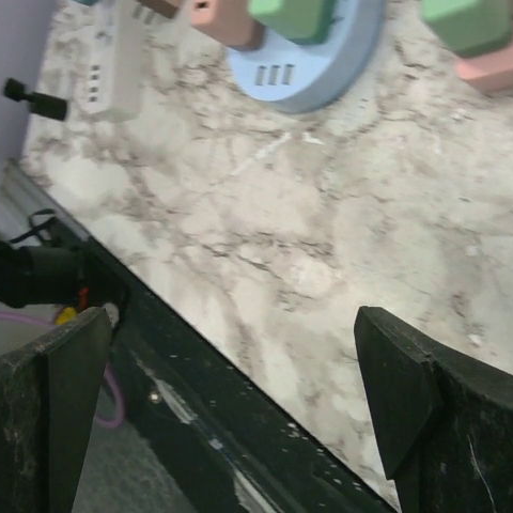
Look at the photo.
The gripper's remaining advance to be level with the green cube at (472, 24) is 4.4 inches.
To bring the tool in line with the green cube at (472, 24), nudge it right.
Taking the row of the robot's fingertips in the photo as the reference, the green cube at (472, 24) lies above it.
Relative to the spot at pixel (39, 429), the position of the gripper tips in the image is higher.
